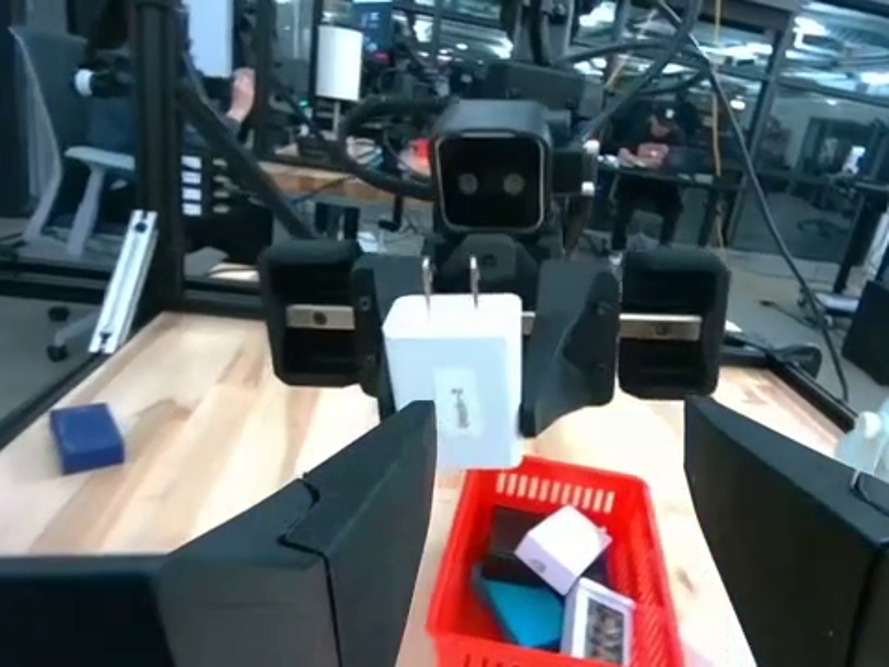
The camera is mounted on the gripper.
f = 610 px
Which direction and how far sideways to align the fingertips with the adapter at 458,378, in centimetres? 2.6 cm left
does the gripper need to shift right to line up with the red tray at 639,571 Yep
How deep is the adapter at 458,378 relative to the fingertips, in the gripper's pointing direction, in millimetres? 52 mm
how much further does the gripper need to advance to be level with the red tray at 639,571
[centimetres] 16.9 cm
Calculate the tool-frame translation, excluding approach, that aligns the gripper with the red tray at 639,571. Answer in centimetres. 5.9 cm right, then 18.8 cm down
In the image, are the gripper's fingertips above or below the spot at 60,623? Above
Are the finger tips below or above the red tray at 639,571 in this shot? Above
